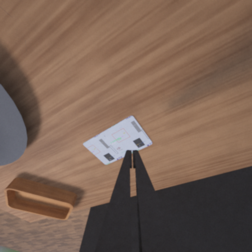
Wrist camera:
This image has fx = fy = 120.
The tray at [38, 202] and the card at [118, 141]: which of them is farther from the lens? My answer is the tray.
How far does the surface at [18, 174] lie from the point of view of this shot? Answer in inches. It's roughly 9.0 in from the lens.
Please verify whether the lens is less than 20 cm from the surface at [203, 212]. No.
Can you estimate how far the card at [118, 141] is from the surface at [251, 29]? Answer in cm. Looks like 16.9 cm.
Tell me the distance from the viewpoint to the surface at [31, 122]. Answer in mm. The surface at [31, 122] sits about 163 mm away.
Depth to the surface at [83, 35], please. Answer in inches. The camera is 4.3 in from the surface at [83, 35].
